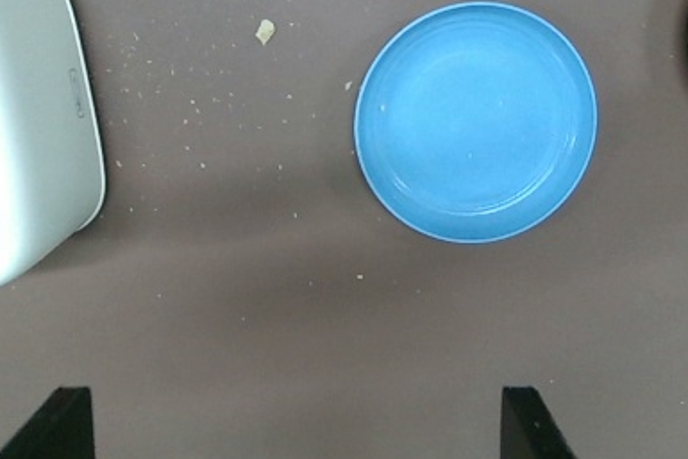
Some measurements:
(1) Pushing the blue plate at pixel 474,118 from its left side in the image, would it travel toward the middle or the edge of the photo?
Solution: The edge.
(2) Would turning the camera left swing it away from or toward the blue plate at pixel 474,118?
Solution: Away from.
